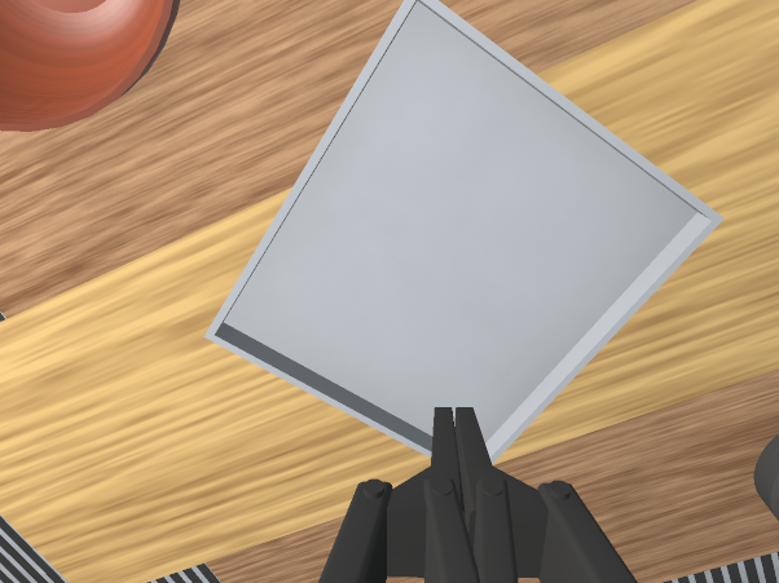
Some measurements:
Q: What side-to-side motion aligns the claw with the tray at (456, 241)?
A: 0.013 m right
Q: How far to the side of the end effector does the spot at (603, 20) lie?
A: 0.078 m right
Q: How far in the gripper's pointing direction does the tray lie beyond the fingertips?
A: 0.145 m
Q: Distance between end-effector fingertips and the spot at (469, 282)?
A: 0.147 m
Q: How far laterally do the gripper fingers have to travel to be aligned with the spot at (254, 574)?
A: 0.127 m left
